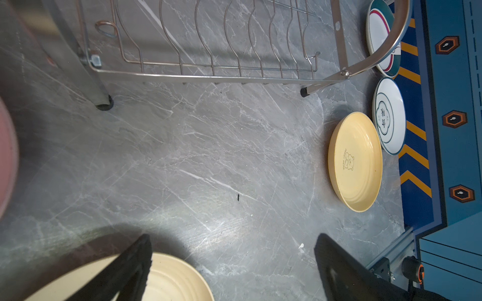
Toward which side of the photo does the cream-yellow plate @ 176,282 have to be moved to sit in line with the gripper?
A. left
B. right
Answer: B
So if the yellow plate @ 355,160 were to go to where the cream-yellow plate @ 176,282 is, what's that move in the camera's left/right, up/down and forward/back?
A. 36 cm left; 12 cm down; 20 cm back
B. 36 cm right; 12 cm down; 20 cm back
C. 36 cm left; 12 cm up; 20 cm back
D. 36 cm right; 12 cm up; 20 cm back
Answer: A
